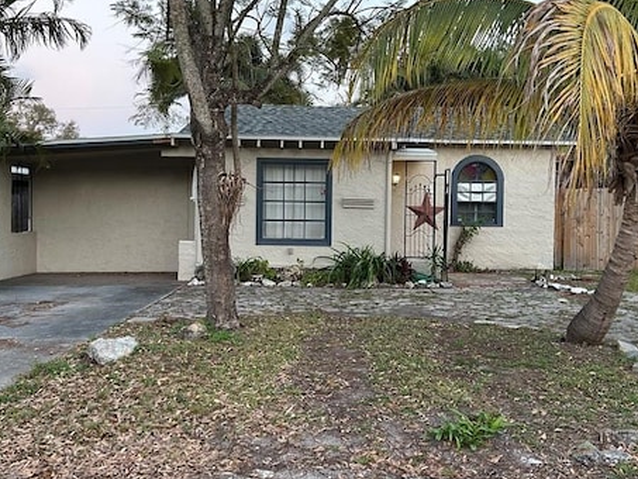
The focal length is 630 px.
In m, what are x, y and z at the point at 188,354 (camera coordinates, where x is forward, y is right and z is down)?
(5.97, -1.20, 1.06)

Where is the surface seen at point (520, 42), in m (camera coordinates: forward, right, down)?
(4.04, 1.32, -1.29)

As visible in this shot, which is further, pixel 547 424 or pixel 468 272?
pixel 468 272

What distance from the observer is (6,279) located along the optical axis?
41.4 ft

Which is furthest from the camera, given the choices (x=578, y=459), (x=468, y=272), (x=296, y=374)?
(x=468, y=272)

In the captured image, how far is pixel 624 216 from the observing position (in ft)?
19.1

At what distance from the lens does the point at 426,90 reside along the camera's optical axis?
20.1 ft

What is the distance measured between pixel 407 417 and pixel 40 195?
38.6ft

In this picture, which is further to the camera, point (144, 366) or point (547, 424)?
point (144, 366)

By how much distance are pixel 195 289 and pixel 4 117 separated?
421 cm

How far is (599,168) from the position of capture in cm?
423

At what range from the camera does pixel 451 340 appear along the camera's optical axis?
676 cm

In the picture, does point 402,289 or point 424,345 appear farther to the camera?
point 402,289

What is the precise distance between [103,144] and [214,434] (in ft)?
28.5

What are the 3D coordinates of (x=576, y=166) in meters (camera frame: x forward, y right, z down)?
(3.98, 1.66, -0.47)

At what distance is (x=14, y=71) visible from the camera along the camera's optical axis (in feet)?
38.2

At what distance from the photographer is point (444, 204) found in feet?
41.7

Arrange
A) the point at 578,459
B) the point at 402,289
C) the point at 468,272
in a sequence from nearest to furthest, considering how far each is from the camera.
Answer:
the point at 578,459 < the point at 402,289 < the point at 468,272

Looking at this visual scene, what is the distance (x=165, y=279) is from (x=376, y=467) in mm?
9696

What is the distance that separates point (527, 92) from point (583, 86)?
0.33 m

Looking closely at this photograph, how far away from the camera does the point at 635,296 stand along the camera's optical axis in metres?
10.2

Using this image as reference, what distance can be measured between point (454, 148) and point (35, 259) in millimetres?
9284

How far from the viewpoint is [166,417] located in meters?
4.48
